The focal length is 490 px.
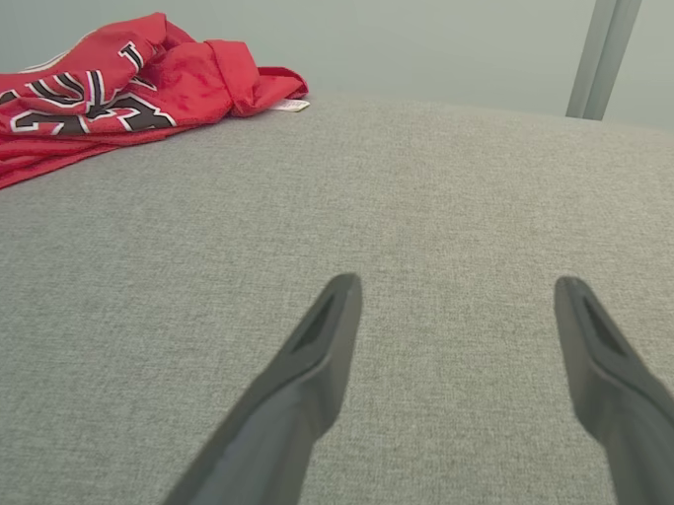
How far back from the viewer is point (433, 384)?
203 millimetres

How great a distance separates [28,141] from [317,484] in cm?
29.8

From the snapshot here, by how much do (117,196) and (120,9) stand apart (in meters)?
0.600

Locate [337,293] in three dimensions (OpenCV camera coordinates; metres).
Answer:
(0.000, 0.008, 0.100)

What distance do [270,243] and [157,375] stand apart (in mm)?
90

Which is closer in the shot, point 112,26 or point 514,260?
point 514,260

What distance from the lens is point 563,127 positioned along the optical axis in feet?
1.399

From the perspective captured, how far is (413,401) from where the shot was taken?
0.198 meters

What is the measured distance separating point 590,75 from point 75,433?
81.0 cm

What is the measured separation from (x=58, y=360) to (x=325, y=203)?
0.153 meters

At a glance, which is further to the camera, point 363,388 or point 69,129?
point 69,129

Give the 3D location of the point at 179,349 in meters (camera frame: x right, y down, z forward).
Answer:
(-0.067, 0.042, 0.226)

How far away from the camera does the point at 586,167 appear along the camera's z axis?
0.345 meters

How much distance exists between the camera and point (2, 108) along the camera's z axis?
354mm

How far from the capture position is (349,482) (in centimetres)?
17.8

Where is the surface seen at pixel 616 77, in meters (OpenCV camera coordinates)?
(0.454, -0.292, 0.720)

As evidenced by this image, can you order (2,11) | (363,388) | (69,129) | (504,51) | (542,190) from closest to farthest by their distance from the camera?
1. (363,388)
2. (542,190)
3. (69,129)
4. (504,51)
5. (2,11)

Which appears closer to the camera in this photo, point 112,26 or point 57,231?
point 57,231

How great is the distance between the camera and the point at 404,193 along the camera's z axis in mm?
312

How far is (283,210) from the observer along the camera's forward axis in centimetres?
30.0

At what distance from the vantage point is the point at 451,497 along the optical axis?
0.561 feet

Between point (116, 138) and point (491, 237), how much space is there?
0.263m

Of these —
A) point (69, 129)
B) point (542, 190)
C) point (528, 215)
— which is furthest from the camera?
point (69, 129)
